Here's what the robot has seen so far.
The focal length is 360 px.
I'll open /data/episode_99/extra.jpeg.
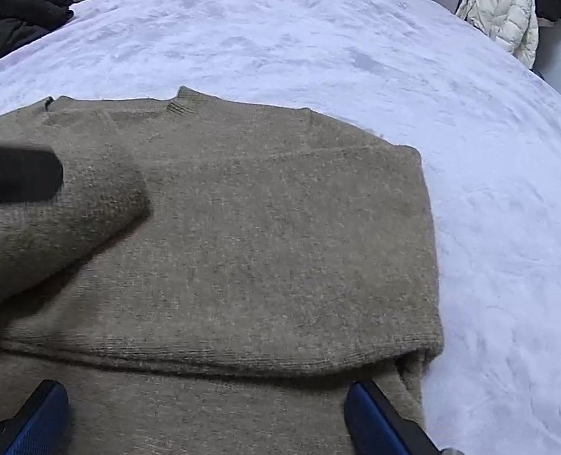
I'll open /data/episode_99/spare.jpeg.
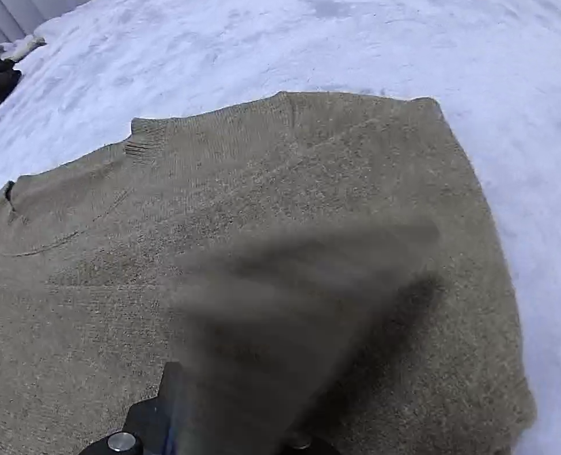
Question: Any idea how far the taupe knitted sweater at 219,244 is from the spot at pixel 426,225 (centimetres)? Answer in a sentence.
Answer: The real-world distance between the taupe knitted sweater at 219,244 and the spot at pixel 426,225 is approximately 8.6cm.

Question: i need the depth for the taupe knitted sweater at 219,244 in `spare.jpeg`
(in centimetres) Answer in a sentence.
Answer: The distance from the camera to the taupe knitted sweater at 219,244 in `spare.jpeg` comes out to 15.0cm.

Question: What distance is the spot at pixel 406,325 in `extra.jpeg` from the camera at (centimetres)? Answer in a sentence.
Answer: The spot at pixel 406,325 in `extra.jpeg` lies at roughly 13.0cm from the camera.

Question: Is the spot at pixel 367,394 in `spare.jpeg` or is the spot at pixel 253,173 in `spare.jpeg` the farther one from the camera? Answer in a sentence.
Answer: From the camera's viewpoint, the farther of the spot at pixel 367,394 in `spare.jpeg` and the spot at pixel 253,173 in `spare.jpeg` is the spot at pixel 253,173 in `spare.jpeg`.

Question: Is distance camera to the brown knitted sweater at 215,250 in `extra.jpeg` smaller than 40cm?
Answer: yes

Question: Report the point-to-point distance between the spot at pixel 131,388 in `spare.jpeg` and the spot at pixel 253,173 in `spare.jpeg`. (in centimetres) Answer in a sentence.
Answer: The spot at pixel 131,388 in `spare.jpeg` and the spot at pixel 253,173 in `spare.jpeg` are 11.2cm apart.

